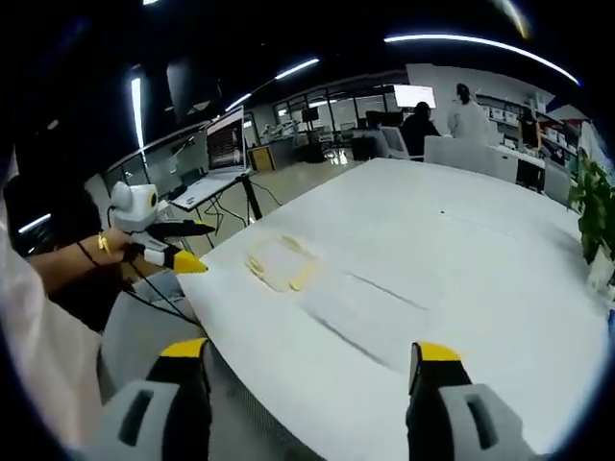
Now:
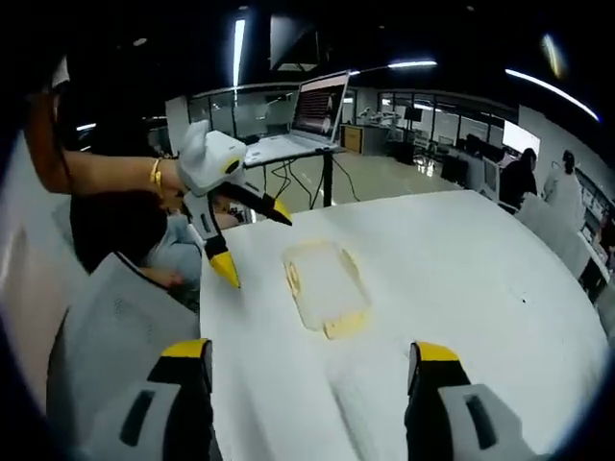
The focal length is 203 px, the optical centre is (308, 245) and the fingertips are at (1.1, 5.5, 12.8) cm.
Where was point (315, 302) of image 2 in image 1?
[277, 274]
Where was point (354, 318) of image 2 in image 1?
[308, 272]
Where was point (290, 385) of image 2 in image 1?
[283, 328]
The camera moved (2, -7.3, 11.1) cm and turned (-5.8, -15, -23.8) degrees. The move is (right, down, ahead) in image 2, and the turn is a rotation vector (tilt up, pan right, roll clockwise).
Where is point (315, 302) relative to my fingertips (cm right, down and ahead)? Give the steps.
Match in image 1: (277, 274)
Lens distortion: small
Corrected for the turn = (277, 274) rotated by (5.8, 15, 23.8) degrees = (324, 250)
Parallax in y = 250 − 302 = -52 px
Pixels from centre = 250 − 245 = 5 px
Depth = (focal length × move down − pixels from centre × move ahead) / parallax = (203 × (-7.3) − 5 × 11.1) / (-52) = (-1481.9 − 55.5) / (-52) = -1537.4 / (-52) = 29.6 cm
Right of the camera ≈ 1.1 cm
Down from the camera ≈ 8.5 cm
Offset = (right, down, depth) − fingertips = (1.1, 8.5, 29.6) − (1.1, 5.5, 12.8) = (0.0, 3.0, 16.8) cm
Is that point where the fingertips would close? no
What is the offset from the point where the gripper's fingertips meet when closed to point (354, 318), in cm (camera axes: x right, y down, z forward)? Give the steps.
Match in image 1: (308, 272)
Lens distortion: too large to triangulate
Depth ≈ 26.6 cm
Right of the camera ≈ 6.5 cm
Down from the camera ≈ 10.3 cm
Offset = (right, down, depth) − fingertips = (6.5, 10.3, 26.6) − (1.1, 5.5, 12.8) = (5.4, 4.8, 13.8) cm
Is that point where the fingertips would close? no
